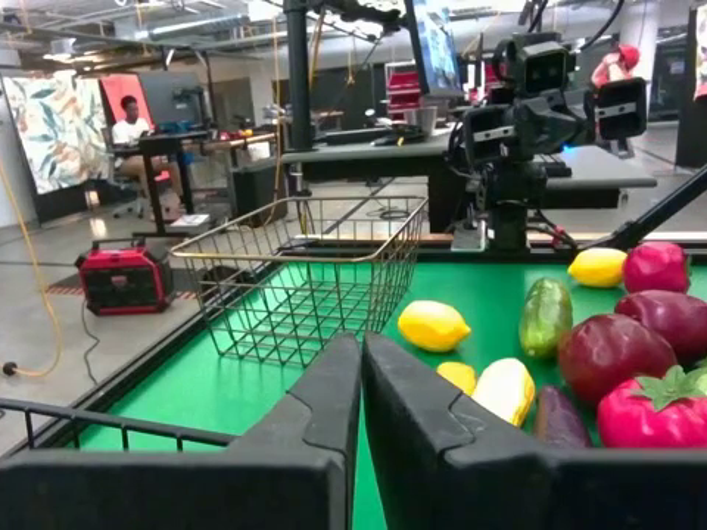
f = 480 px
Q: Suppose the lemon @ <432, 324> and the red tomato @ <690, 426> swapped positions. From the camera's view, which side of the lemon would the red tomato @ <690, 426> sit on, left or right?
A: Left
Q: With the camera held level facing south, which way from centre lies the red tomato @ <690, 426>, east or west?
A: West
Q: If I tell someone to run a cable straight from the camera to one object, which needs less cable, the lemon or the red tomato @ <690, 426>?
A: The red tomato
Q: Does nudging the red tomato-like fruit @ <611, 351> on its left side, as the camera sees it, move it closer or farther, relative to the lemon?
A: Farther
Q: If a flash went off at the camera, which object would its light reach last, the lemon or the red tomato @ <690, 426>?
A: The lemon
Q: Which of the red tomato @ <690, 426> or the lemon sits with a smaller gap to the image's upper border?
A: The lemon
